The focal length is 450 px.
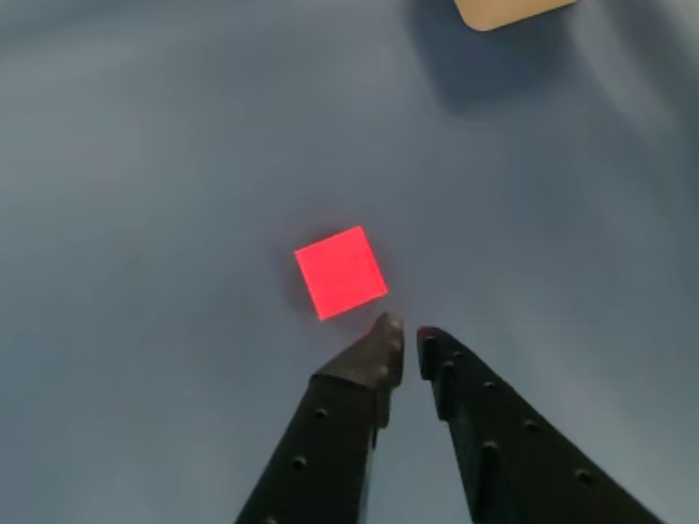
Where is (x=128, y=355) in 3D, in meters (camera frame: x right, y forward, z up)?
(-0.098, 0.203, -0.041)

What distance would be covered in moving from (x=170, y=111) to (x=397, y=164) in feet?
0.375

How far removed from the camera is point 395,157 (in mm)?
217

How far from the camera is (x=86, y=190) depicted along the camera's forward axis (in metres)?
0.204

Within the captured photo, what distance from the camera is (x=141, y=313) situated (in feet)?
0.671

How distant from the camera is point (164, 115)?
0.208 metres

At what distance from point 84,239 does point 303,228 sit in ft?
0.328

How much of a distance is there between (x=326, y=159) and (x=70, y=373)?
0.149m

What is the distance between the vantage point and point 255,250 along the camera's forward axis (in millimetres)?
210

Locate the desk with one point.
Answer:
(42, 310)

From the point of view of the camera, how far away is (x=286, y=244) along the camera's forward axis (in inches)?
8.30

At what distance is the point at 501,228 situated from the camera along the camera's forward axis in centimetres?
21.9

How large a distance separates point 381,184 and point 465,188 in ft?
0.136

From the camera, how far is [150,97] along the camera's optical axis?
0.207m

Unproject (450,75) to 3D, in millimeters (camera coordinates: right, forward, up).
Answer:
(52, 221, 96)
